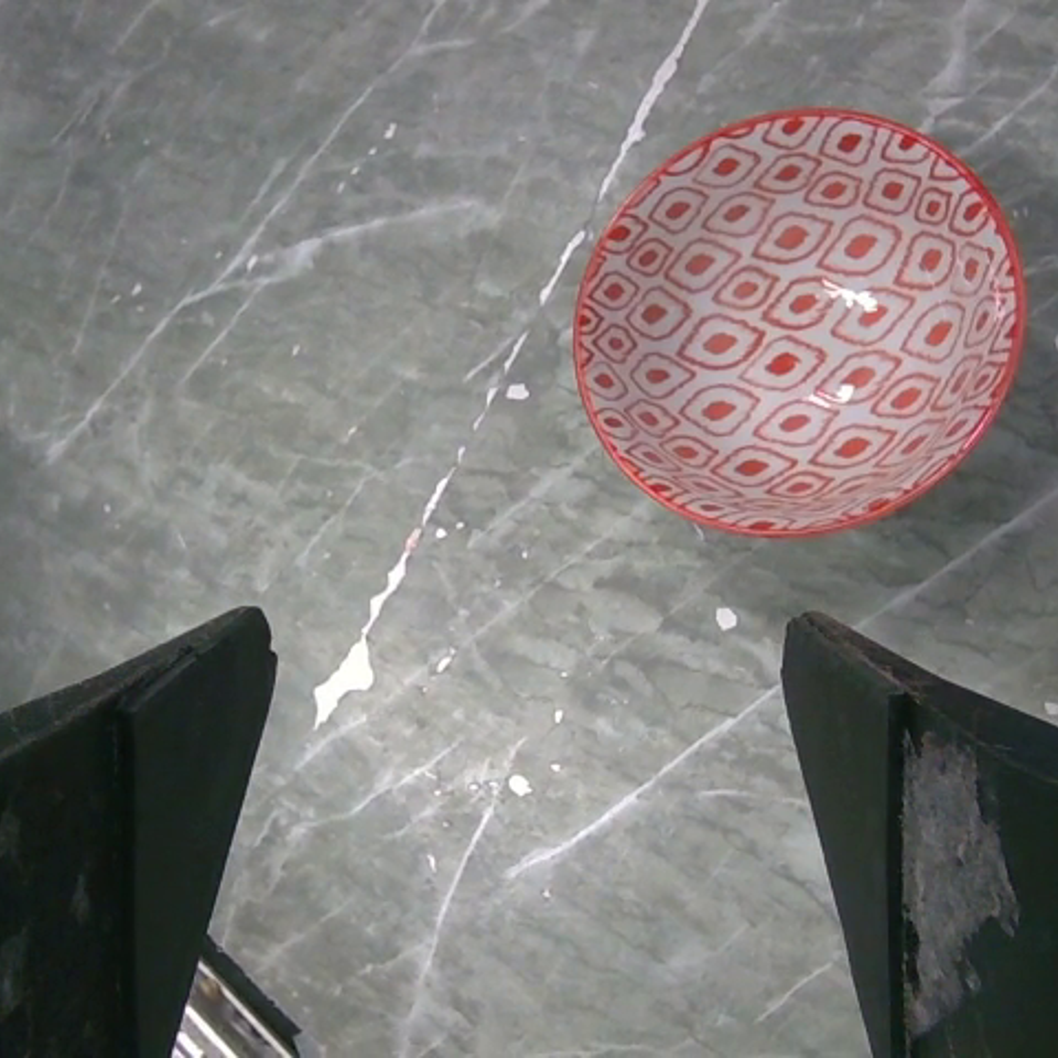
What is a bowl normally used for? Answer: A bowl is normally used for holding or serving food.
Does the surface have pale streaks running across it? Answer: Yes, pale streaks run across the grey surface.
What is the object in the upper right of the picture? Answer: It is a bowl with a red and white pattern.
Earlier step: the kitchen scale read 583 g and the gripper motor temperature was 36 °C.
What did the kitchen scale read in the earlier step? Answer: The kitchen scale read 583 g.
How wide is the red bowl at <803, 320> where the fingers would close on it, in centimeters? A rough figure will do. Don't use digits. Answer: Twelve centimetres
